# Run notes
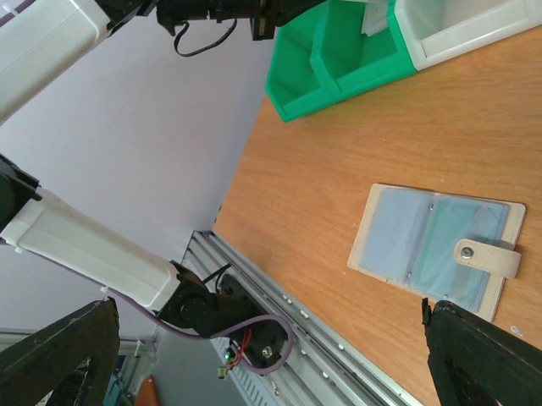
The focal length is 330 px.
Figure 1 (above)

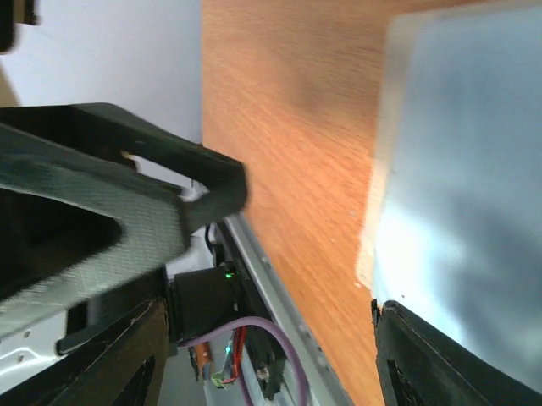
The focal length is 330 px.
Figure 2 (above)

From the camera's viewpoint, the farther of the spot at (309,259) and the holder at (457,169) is the spot at (309,259).
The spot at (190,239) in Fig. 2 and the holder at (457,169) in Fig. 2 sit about 7.9 cm from each other.
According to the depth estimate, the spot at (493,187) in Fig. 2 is 8.9 cm from the camera.
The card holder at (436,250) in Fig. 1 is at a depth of 31.2 cm.
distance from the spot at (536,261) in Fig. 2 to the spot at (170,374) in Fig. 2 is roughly 91.1 cm
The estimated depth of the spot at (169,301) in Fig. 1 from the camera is 42.7 cm.
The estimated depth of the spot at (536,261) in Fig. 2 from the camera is 8.2 cm.
